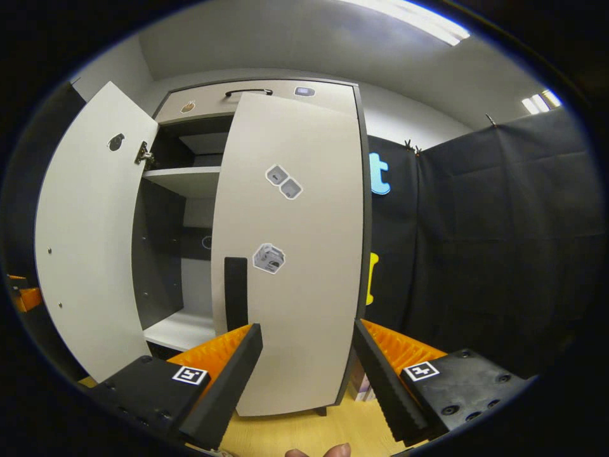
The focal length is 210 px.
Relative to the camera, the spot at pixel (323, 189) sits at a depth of 36 centimetres.
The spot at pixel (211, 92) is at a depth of 37 centimetres.
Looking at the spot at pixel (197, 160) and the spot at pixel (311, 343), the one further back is the spot at pixel (197, 160).
